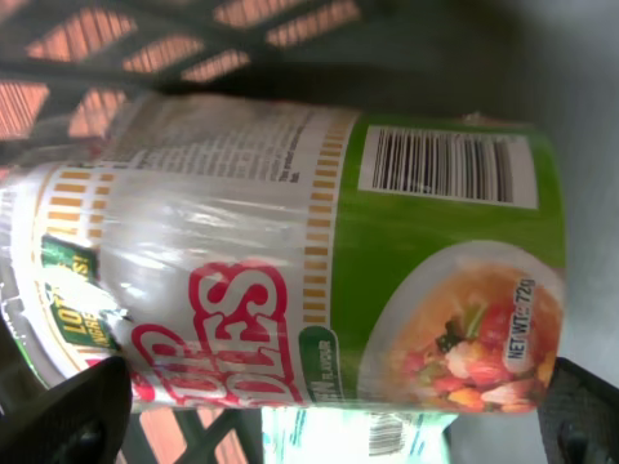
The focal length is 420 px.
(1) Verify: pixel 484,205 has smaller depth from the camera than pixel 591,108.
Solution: Yes.
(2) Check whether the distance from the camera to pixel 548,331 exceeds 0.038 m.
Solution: Yes.
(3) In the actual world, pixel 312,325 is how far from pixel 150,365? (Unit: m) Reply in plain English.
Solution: roughly 0.039 m
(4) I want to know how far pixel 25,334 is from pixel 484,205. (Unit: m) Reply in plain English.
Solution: I'd say 0.103 m.
